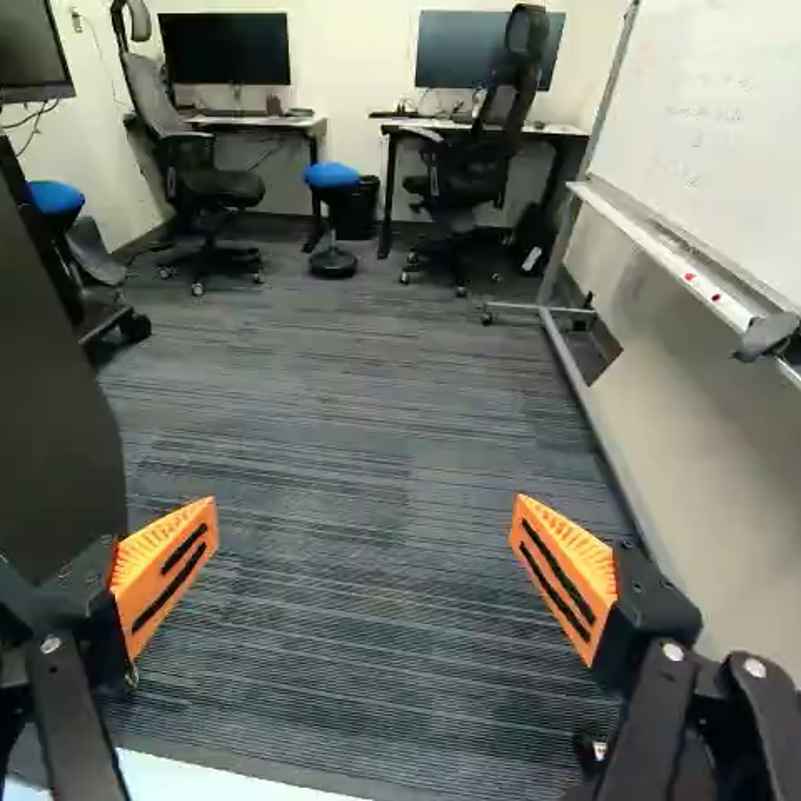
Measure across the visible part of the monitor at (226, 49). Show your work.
Real span ≈ 76.4 cm
Edge pixels: (164, 49), (287, 49)
Span in the image = 287 - 164 = 123 px
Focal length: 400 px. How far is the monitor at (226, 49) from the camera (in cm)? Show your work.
Distance = focal length * real span / span in the image = 400 * 76.4 / 123 = 248.5 cm
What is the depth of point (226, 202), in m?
2.085
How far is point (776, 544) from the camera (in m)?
0.761
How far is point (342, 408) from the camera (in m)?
1.560
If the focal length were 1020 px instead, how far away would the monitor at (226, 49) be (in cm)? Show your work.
Distance = focal length * real span / span in the image = 1020 * 76.4 / 123 = 633.6 cm
